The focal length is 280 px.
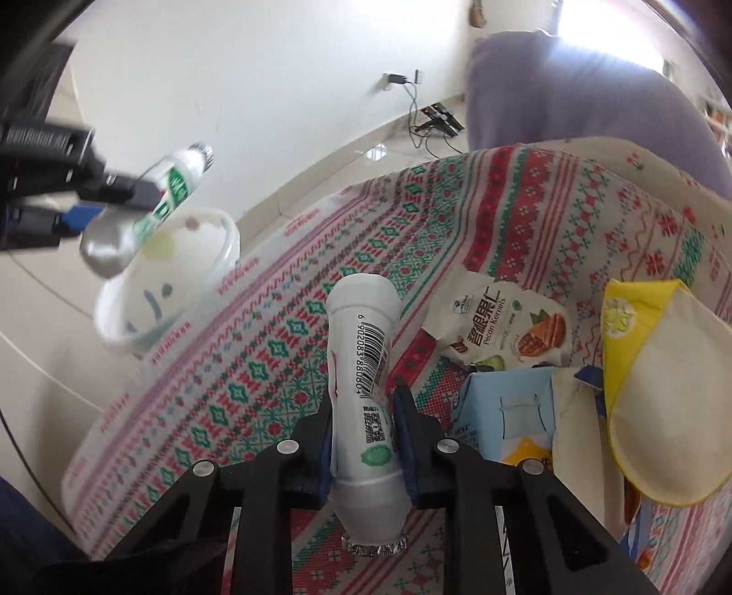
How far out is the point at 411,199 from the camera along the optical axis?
22.3 centimetres

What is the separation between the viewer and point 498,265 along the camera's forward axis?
18.6cm

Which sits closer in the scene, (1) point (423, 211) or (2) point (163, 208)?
(2) point (163, 208)

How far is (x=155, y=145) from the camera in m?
0.330

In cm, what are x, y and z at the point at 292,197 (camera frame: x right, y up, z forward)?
(-22.3, 36.5, 75.9)

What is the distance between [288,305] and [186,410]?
0.091 metres

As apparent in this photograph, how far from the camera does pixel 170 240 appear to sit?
0.286 meters

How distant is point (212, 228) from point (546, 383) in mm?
345

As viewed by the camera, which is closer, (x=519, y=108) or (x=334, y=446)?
(x=334, y=446)

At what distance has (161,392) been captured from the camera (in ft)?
0.447

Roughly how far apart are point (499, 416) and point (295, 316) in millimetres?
125

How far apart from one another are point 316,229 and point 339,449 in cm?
16.9

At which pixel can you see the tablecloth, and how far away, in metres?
[275,348], 0.154 metres

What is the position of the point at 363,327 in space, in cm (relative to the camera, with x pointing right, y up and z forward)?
(-0.2, -0.3, 13.0)

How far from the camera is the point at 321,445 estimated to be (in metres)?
0.081

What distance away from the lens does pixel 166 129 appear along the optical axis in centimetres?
33.0

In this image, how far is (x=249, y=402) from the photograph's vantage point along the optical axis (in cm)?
13.7

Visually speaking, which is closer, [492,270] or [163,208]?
[163,208]
